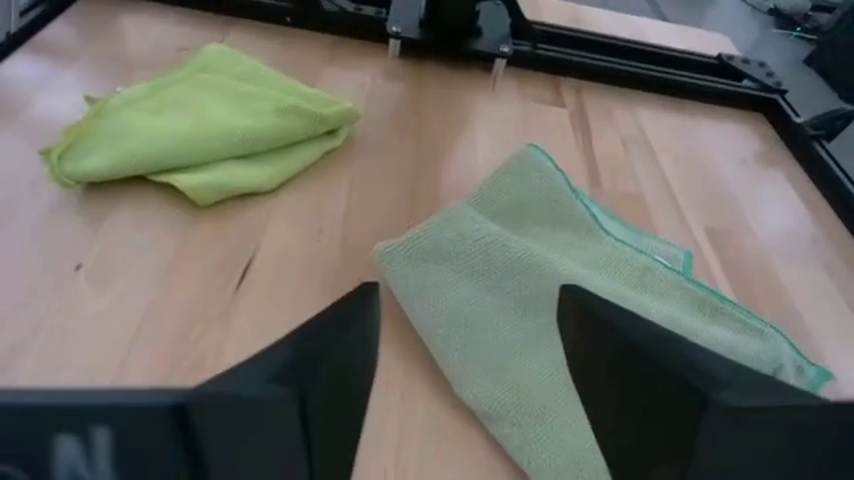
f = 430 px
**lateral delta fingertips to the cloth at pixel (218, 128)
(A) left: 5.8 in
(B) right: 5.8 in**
(A) left: 5.8 in

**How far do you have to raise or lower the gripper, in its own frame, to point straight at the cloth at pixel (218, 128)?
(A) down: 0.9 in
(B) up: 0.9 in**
(B) up: 0.9 in

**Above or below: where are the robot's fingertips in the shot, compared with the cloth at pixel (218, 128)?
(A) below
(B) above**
(A) below

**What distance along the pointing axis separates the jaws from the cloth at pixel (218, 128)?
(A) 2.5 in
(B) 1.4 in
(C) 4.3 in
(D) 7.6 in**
(D) 7.6 in

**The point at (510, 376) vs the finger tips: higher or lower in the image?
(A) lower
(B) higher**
(A) lower

